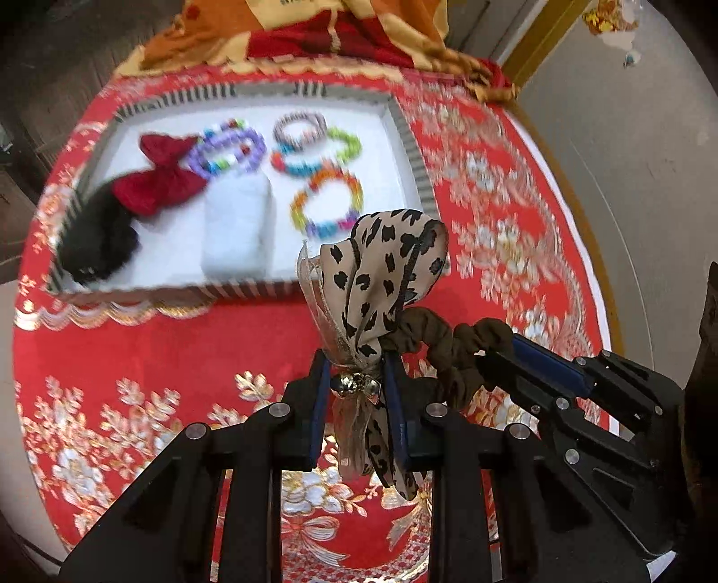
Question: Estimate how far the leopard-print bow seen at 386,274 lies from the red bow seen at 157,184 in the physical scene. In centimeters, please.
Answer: 20.3 cm

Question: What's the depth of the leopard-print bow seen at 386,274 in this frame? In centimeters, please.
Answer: 10.4 cm

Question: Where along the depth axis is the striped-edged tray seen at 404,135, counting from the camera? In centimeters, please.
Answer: 24.7 cm

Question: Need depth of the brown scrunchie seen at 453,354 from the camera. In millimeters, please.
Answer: 127 mm

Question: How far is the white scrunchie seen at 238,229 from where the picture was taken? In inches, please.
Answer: 6.6 in

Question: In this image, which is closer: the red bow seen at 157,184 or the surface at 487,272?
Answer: the red bow seen at 157,184

